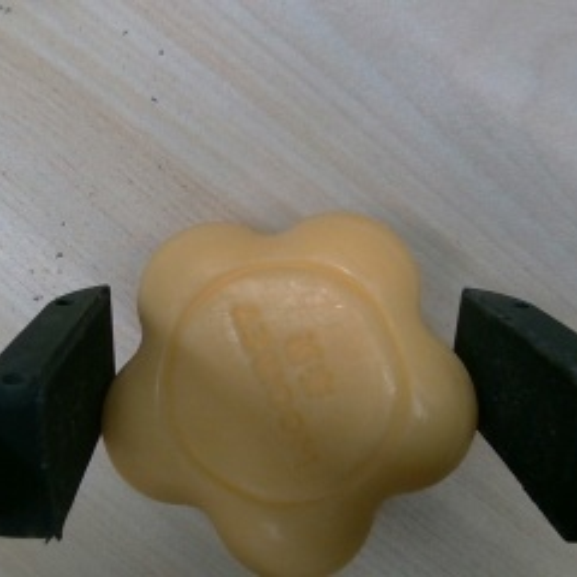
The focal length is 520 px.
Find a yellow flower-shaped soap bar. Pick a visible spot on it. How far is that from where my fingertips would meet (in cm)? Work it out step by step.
Where the fingertips would meet: at (278, 318), depth ≈ 11.2 cm
Yellow flower-shaped soap bar: at (289, 414), depth ≈ 7.4 cm
Ahead = object depth - fingertip depth = 7.4 - 11.2 = -3.8 cm
Right of the fingertips ≈ -0.1 cm
Down from the fingertips ≈ 1.1 cm
Total distance = sqrt(ahead^2 + right^2 + down^2) = sqrt((-3.8)^2 + (-0.1)^2 + 1.1^2) = 4.0 cm
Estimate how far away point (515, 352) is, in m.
0.076
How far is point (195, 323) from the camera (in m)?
0.076
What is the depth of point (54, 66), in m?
0.120
